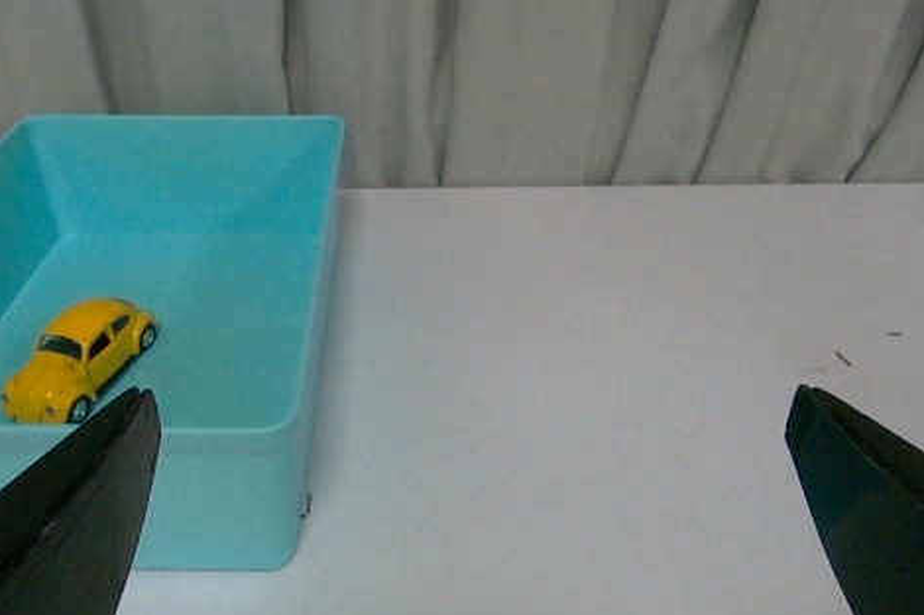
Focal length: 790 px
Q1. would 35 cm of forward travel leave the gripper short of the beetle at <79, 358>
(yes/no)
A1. No.

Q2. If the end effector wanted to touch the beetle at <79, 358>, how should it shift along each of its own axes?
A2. 17.6 cm to the left, 20.1 cm down, 25.3 cm forward.

